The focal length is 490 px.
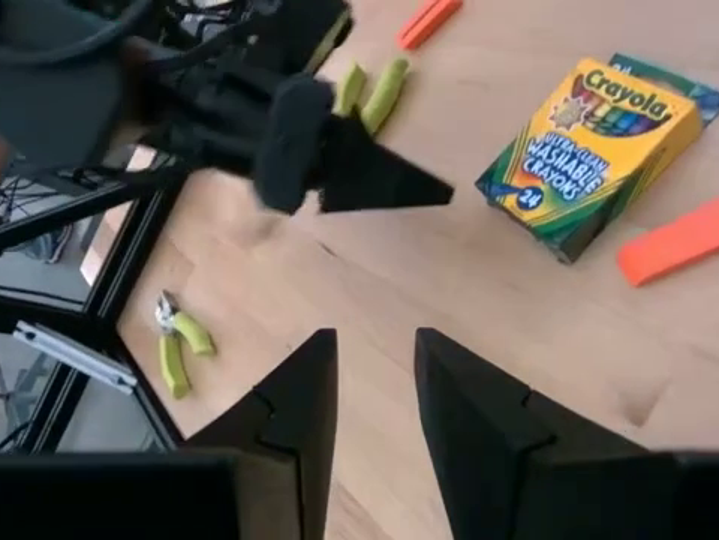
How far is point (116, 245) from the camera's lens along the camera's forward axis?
628 millimetres

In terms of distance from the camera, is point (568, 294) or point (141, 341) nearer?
point (568, 294)

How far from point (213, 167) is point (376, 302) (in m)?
0.160

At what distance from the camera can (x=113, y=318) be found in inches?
23.99

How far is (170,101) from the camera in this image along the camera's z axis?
24.6cm

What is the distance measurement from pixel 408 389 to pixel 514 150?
0.548ft

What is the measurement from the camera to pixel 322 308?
0.399 meters

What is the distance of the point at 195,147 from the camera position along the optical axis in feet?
0.826

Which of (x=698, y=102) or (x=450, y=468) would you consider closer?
(x=450, y=468)

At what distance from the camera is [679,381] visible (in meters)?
0.241

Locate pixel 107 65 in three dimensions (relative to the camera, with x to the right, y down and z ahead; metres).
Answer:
(-0.096, -0.077, 0.178)

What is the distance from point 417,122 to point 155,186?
35.1cm

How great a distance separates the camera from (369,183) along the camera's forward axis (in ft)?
0.874

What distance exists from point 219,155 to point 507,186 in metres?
0.168

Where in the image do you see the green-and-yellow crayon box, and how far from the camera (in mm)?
(607, 137), 270 mm

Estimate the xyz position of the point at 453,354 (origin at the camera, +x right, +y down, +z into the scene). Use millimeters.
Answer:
(17, 16, 91)

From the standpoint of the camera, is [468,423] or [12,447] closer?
[468,423]

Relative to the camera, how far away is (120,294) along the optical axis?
0.605m
